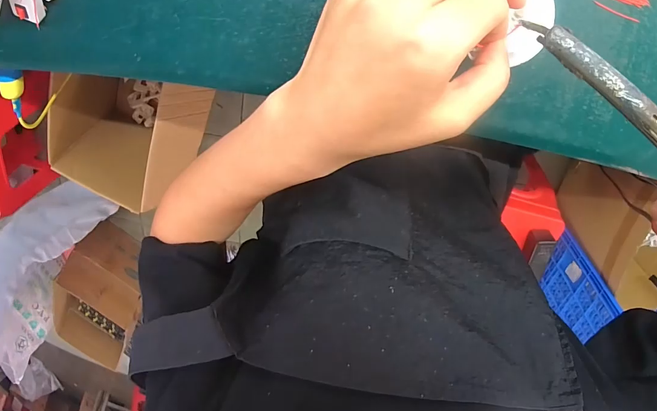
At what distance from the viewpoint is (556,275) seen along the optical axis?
98.2 centimetres

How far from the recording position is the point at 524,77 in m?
0.25

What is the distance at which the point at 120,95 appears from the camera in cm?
94.9

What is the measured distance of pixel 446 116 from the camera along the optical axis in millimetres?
149

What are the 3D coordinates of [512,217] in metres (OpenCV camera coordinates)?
(0.421, 0.034, 0.783)

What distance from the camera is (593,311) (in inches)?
31.08

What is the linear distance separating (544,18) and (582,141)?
157 millimetres

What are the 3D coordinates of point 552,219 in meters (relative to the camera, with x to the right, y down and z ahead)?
(0.504, 0.040, 0.735)

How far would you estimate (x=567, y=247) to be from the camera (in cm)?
94.7

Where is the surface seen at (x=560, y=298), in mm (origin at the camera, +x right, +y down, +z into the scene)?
(681, 299, 943)

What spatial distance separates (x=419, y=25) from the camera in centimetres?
11.3

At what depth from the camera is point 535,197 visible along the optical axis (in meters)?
0.79

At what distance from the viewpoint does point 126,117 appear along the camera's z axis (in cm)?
101.9
